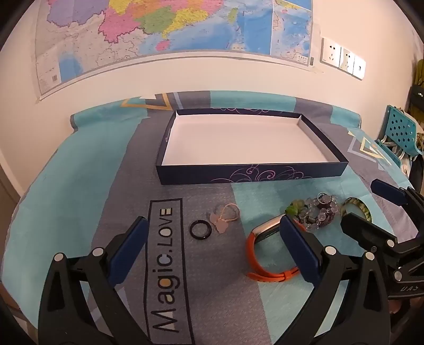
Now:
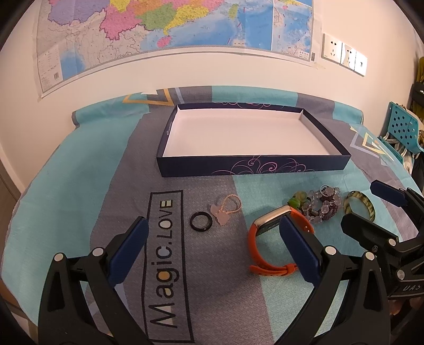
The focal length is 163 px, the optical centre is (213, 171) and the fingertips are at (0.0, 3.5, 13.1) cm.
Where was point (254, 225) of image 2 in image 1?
[252, 233]
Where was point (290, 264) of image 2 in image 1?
[286, 271]
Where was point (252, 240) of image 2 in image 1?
[250, 248]
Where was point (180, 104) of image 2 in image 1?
[179, 110]
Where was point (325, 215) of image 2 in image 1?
[321, 222]
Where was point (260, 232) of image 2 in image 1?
[258, 240]
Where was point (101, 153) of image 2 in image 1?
[99, 159]
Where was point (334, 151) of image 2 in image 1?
[332, 158]
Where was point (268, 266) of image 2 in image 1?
[266, 272]
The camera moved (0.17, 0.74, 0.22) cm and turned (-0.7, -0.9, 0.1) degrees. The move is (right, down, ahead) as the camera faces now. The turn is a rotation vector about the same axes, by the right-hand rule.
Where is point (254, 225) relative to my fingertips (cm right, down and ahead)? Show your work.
Match in image 1: (252, 233)
Lens distortion: small
Corrected for the turn = (252, 233) rotated by (0.7, 0.9, -0.1) degrees = (255, 231)
Disparity in y = 231 - 225 = 6 px, too small to triangulate
Depth by eye ≈ 13.2 cm
Right of the camera ≈ 3.5 cm
Down from the camera ≈ 4.7 cm
From the fingertips = (right, down, depth) - fingertips = (3.5, 4.7, 13.2) - (0.0, 3.5, 13.1) = (3.5, 1.2, 0.1) cm
Is that point where the fingertips would close? maybe
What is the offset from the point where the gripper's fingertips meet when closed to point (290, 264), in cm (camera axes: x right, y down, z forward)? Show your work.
Match in image 1: (286, 271)
Lens distortion: too large to triangulate
Depth by eye ≈ 11.5 cm
Right of the camera ≈ 6.7 cm
Down from the camera ≈ 8.2 cm
From the fingertips = (right, down, depth) - fingertips = (6.7, 8.2, 11.5) - (0.0, 3.5, 13.1) = (6.7, 4.7, -1.6) cm
Is that point where the fingertips would close? no
